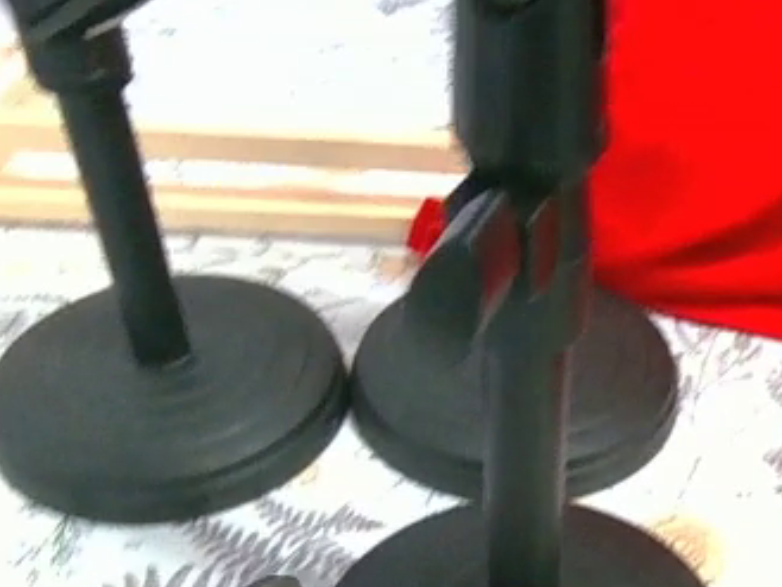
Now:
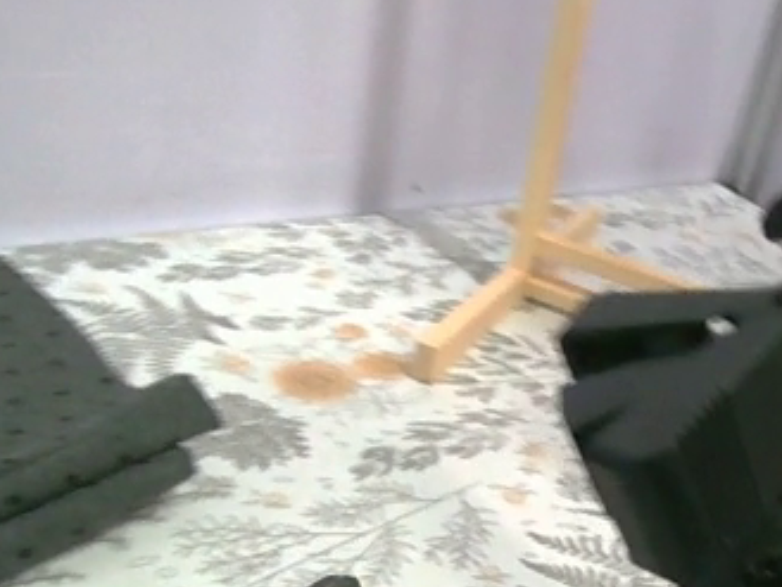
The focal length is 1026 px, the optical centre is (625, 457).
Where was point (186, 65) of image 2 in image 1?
out of view
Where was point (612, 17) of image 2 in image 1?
out of view
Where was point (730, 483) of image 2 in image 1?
moved
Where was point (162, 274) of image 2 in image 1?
out of view
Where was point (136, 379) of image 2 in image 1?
out of view
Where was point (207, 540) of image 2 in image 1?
out of view
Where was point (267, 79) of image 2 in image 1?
out of view
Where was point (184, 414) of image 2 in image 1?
out of view
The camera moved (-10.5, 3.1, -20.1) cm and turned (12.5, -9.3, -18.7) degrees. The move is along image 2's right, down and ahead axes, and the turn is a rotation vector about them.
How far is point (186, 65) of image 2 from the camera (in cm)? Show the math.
In image 1: out of view, so can't triangulate
Estimated depth ≈ 59.8 cm
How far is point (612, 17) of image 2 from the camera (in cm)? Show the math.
In image 1: out of view, so can't triangulate
Estimated depth ≈ 80.5 cm
